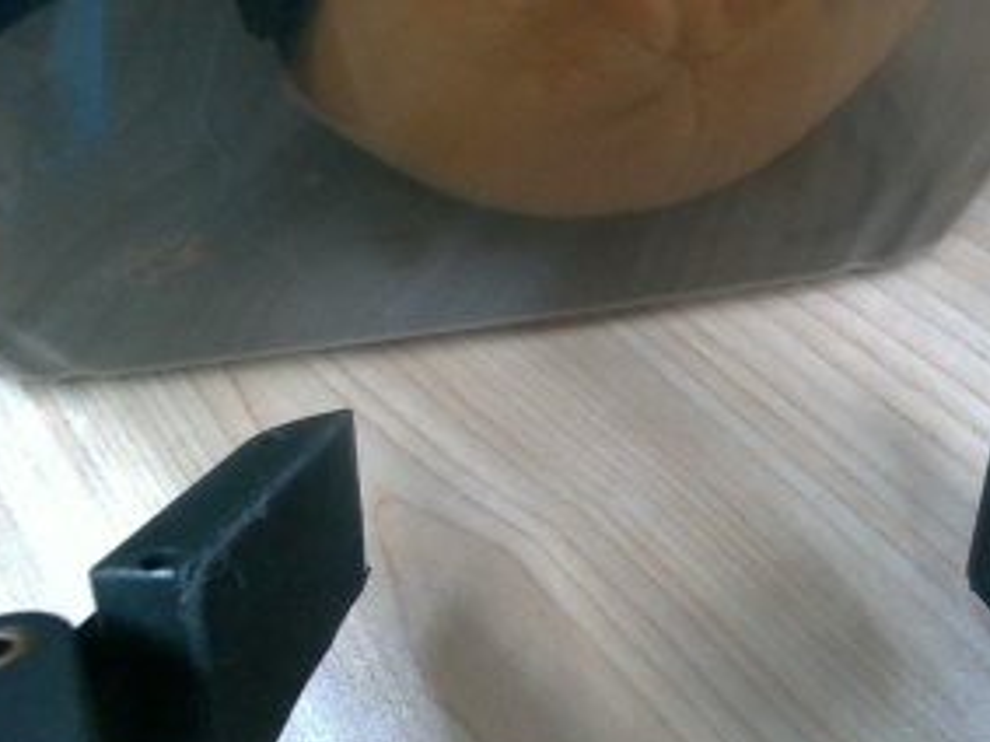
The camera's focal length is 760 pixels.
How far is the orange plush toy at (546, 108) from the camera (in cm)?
9.9
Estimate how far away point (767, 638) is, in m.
0.114
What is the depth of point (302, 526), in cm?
7.8
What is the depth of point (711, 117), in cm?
10.0
